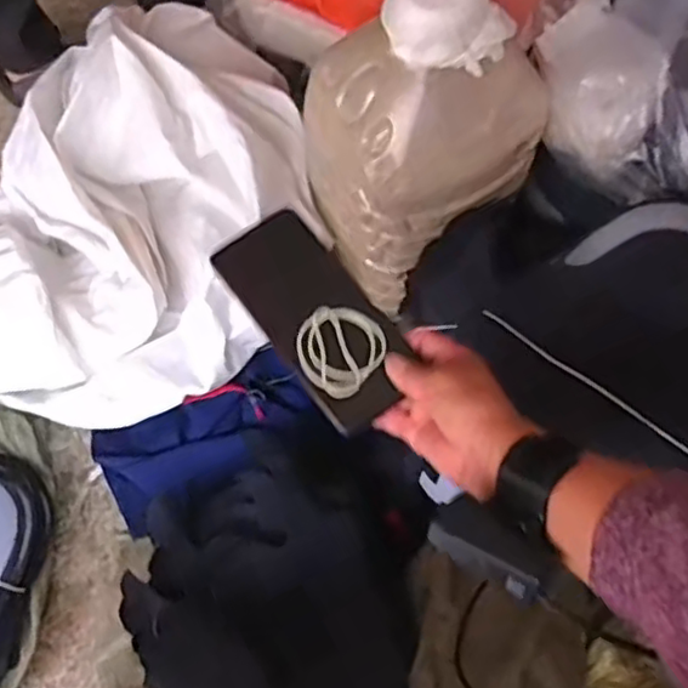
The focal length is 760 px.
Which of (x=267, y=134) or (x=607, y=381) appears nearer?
(x=607, y=381)

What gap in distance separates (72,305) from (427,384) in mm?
484

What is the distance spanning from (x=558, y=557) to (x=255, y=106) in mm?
563

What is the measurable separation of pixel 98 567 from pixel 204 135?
467 millimetres

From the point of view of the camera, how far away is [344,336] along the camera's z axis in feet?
1.77

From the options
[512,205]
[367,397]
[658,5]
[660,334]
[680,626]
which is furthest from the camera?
[512,205]

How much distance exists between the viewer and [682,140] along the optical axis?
62.1cm

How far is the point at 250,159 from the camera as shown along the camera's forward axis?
759 millimetres

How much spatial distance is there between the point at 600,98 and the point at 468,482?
349 mm

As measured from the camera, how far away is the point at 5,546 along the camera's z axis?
75.9 cm

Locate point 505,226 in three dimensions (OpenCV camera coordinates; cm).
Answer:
(16.3, -11.9, 78.6)

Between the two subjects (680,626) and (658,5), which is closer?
(680,626)

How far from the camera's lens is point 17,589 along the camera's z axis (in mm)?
757

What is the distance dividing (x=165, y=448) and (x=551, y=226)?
0.46 metres

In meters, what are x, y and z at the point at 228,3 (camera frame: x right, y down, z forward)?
(-0.138, -0.404, 0.909)

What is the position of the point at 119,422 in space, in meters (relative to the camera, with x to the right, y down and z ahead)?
(-0.241, 0.085, 0.806)

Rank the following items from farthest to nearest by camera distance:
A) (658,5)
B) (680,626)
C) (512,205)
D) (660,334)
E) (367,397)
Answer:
(512,205) > (658,5) > (660,334) > (367,397) > (680,626)

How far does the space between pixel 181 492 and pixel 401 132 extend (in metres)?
0.41

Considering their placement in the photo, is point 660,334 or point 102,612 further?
point 102,612

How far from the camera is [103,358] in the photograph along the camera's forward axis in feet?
2.67

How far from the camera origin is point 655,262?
60.0 cm

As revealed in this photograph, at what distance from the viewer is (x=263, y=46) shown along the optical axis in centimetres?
94.8

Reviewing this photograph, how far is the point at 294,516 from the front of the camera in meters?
0.65
